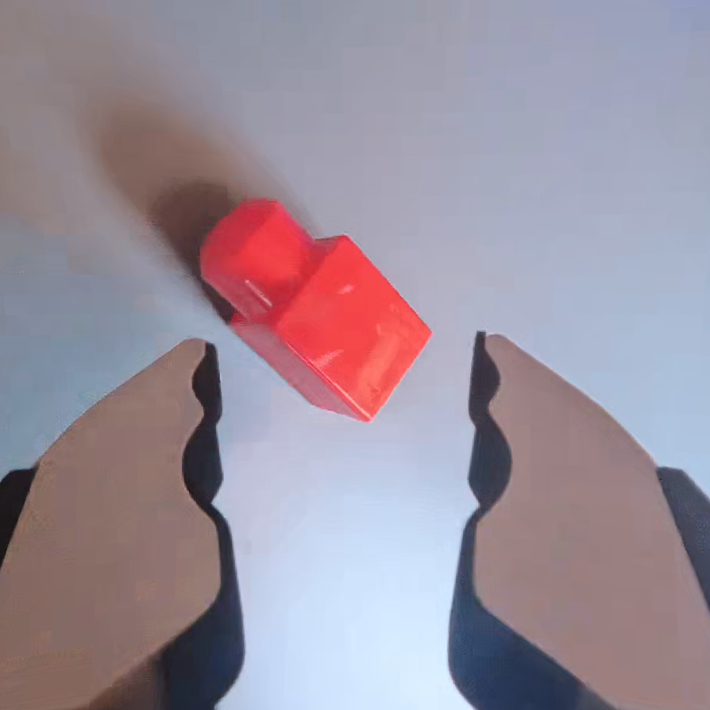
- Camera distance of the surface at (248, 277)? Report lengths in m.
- 0.153m
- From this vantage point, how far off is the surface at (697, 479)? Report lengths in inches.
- 12.0in
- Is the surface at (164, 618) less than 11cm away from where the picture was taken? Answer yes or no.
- yes
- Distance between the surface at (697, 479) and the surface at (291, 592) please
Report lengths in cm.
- 21.5cm
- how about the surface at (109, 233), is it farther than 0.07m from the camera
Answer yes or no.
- yes
